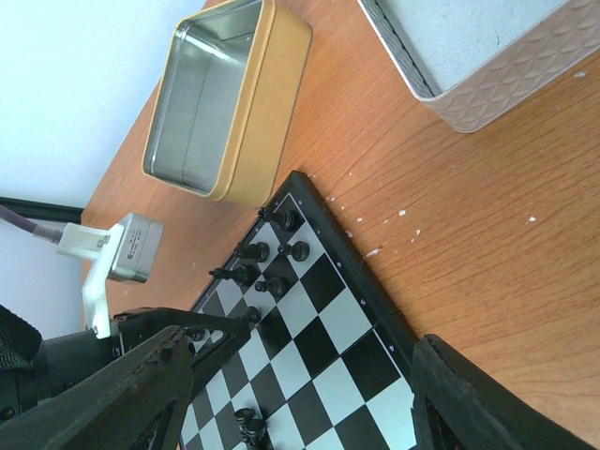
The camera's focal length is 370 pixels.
the depth at the spot at x=101, y=66? (Unit: inches) A rough figure will do. Answer in a sentence. -> Seen from the camera, the spot at x=101, y=66 lies at a depth of 23 inches.
For this photo, is the spot at x=222, y=226 or the spot at x=20, y=399 closer to the camera? Answer in a sentence. -> Between the spot at x=222, y=226 and the spot at x=20, y=399, the lens is nearest to the spot at x=20, y=399.
Along the viewing direction, how far away is the spot at x=421, y=310? (Unit: inches) A rough figure will do. Tell me briefly. -> The spot at x=421, y=310 is at a depth of 9 inches.
how far away is the spot at x=377, y=427 from the camera in this shot
(Unit: inches) A rough figure will do. Answer in a sentence. -> Looking through the camera, the spot at x=377, y=427 is about 8 inches away.
What depth does the camera see the spot at x=99, y=289 at? (Unit: inches) A rough figure will do. Answer in a sentence. -> Relative to the camera, the spot at x=99, y=289 sits at a depth of 9 inches.
In this photo, does the spot at x=560, y=142 lie less than 13 inches from the point the shot was taken from? -> yes
